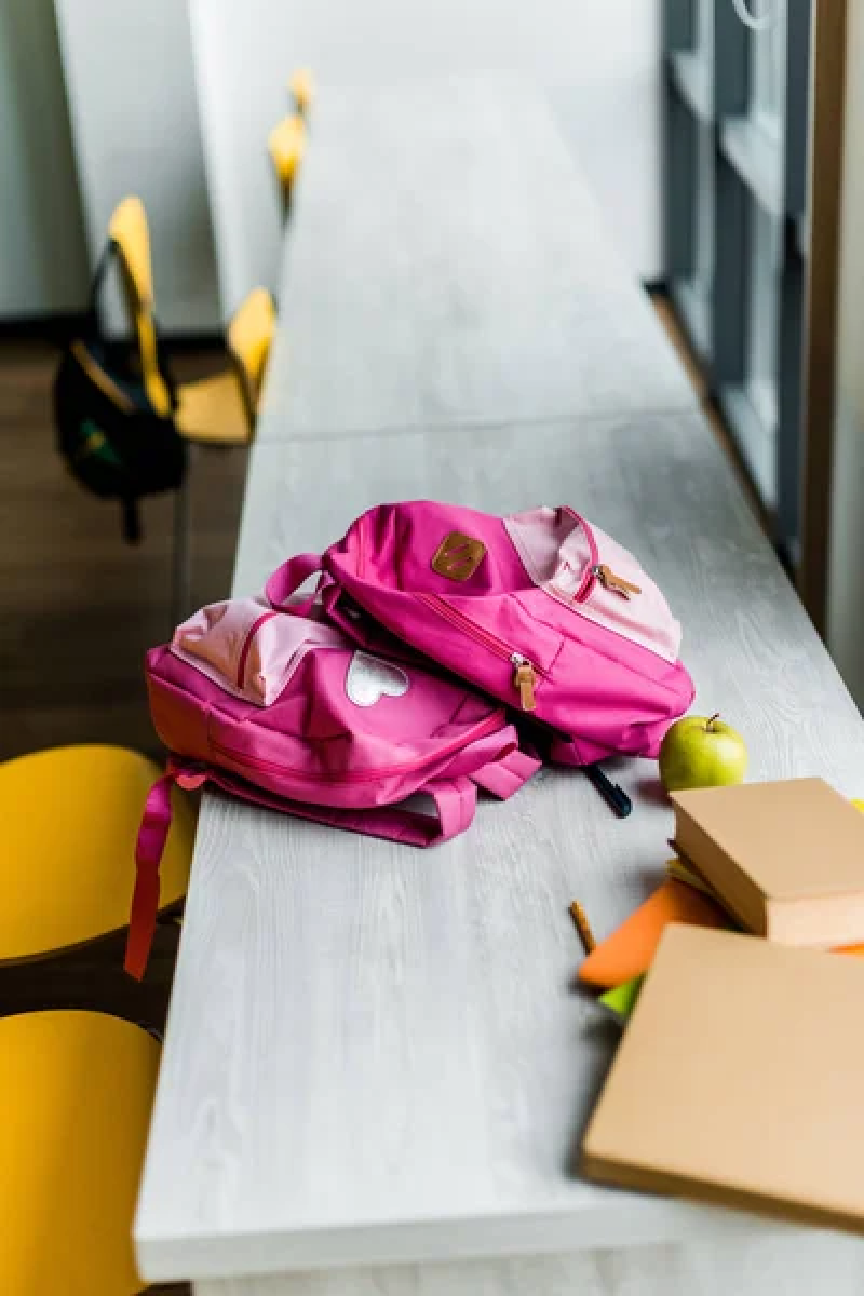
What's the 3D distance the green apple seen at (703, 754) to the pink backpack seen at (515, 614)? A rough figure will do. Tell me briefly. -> Approximately 0.2m.
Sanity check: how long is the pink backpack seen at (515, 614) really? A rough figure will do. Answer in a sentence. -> I'd guess 0.4m.
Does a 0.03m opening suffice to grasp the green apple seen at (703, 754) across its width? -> no
